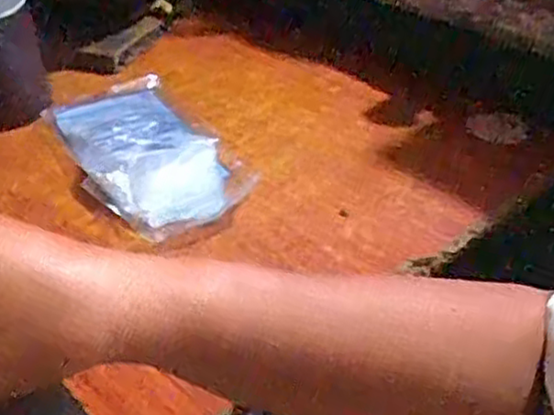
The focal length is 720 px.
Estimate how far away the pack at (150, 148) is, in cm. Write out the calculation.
Edges: (85, 98), (212, 224)
True span ≈ 14.0 cm
Apparent span = sqrt((212 - 85)^2 + (224 - 98)^2) = 179 px
Depth = focal length * true span / apparent span = 720 * 14.0 / 179 = 56.3 cm
